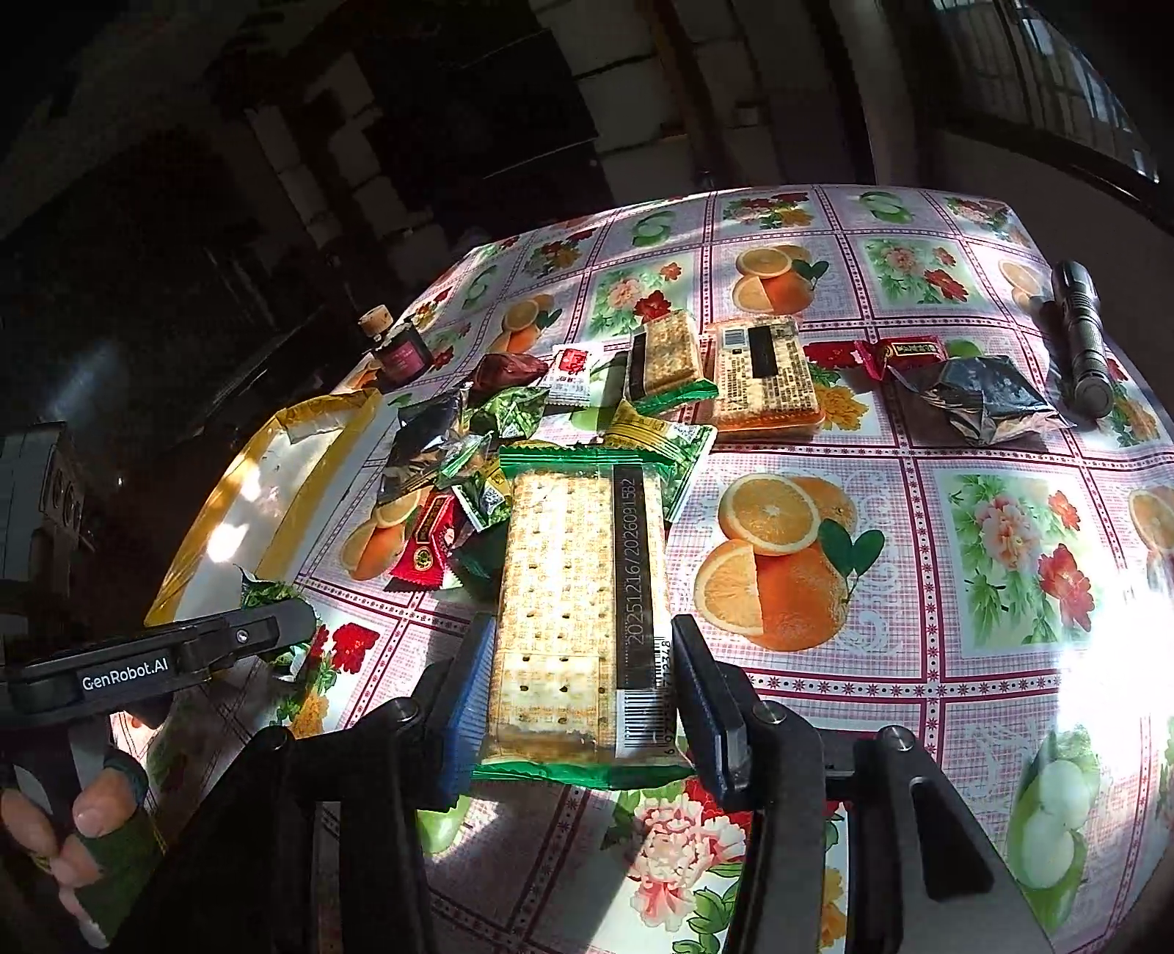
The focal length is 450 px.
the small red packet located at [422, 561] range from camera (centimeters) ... 23.9
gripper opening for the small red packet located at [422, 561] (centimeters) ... 2.6
